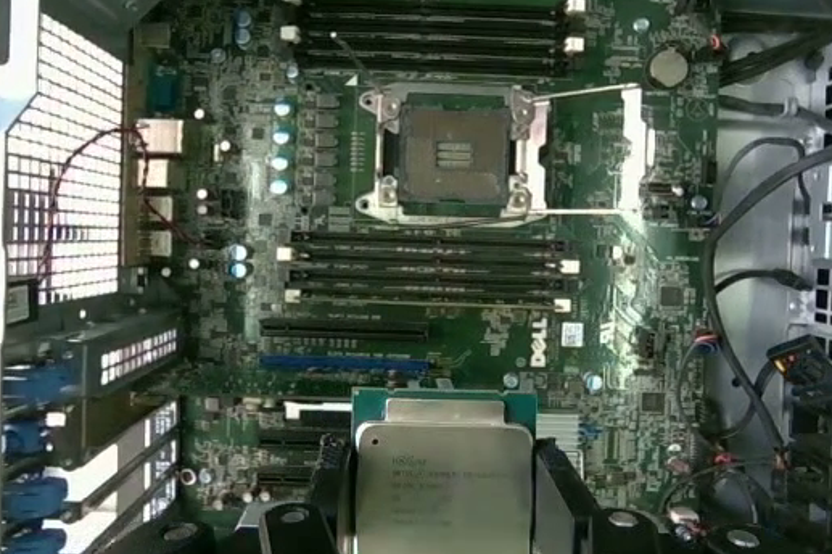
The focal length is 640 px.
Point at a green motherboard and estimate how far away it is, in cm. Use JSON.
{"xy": [401, 192], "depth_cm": 34.3}
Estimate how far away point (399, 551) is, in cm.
15.3
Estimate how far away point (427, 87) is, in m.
0.344
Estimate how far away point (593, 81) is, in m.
0.346
